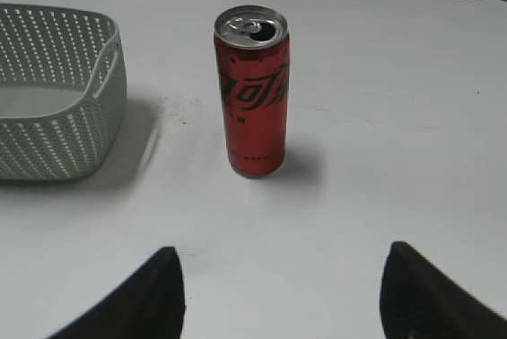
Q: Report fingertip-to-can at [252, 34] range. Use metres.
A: 0.231 m
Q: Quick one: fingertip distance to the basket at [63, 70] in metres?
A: 0.425 m
